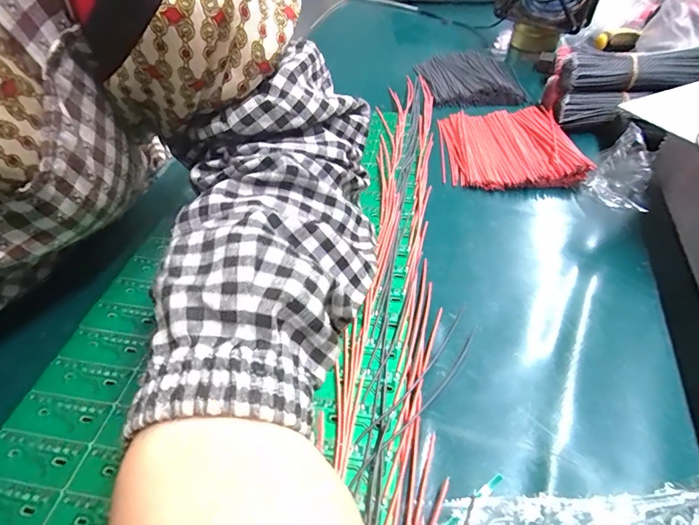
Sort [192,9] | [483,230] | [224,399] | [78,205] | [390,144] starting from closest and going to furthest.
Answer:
[224,399] < [192,9] < [78,205] < [483,230] < [390,144]

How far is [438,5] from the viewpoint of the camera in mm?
669

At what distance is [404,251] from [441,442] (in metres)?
0.128

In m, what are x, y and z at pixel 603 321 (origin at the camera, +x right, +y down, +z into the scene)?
(0.151, 0.035, 0.241)

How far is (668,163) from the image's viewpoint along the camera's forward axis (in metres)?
0.318

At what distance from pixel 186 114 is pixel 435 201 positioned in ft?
0.635

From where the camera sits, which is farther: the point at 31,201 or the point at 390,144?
the point at 390,144

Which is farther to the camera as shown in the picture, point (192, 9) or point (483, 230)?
point (483, 230)

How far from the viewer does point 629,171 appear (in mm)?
327

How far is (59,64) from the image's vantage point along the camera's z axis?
188mm

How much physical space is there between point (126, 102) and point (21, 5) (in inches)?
2.15

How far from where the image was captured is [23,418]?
8.08 inches

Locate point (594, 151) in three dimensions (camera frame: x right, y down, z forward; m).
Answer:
(0.217, -0.098, 0.359)

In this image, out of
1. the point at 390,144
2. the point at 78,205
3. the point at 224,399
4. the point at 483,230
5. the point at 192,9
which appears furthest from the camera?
the point at 390,144

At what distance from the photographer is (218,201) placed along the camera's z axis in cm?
20.9

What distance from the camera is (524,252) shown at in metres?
0.290

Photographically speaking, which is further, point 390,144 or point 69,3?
point 390,144

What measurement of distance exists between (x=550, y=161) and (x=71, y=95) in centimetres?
33.7

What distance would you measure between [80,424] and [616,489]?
0.823 ft

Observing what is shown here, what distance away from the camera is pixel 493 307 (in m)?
0.252

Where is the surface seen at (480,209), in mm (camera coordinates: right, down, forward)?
(105, -42, 324)

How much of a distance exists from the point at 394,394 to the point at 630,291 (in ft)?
0.554

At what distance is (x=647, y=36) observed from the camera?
1.579 ft
